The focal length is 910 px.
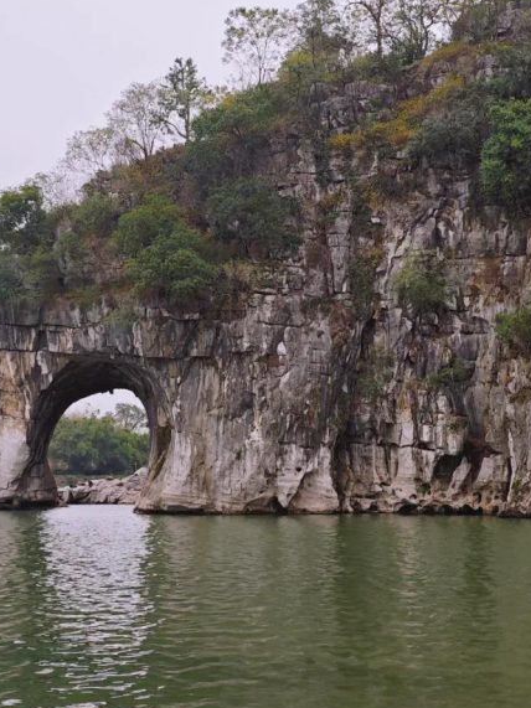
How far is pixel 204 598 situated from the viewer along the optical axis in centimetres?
1708

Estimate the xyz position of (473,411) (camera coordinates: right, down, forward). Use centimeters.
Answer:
(868, 233, 3836)

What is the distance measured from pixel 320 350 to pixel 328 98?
14119mm

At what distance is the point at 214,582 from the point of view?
63.0ft

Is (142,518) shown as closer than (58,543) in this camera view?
No

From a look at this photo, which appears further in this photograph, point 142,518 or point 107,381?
point 107,381

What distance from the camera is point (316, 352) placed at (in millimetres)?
41836

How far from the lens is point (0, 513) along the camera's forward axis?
46.7 meters

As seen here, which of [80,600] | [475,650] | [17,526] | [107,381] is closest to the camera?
[475,650]

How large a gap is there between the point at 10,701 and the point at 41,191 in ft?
146

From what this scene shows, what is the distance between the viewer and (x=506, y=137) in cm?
3752

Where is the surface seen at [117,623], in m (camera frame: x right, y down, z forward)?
(-2.33, 4.19, 14.82)

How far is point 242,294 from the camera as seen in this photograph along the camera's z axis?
42856 millimetres

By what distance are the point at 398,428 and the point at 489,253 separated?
862 centimetres

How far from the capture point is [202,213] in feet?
151

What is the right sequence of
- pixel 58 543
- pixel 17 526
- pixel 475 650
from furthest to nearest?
1. pixel 17 526
2. pixel 58 543
3. pixel 475 650

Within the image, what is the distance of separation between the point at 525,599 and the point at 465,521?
18.7 metres

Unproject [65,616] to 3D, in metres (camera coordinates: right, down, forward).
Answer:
(-3.30, 4.29, 15.50)

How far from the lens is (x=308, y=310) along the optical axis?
140 feet

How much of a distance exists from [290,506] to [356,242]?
1267cm

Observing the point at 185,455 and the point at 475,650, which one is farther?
the point at 185,455

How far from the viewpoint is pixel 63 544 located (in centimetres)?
2828

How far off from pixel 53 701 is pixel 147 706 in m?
1.11
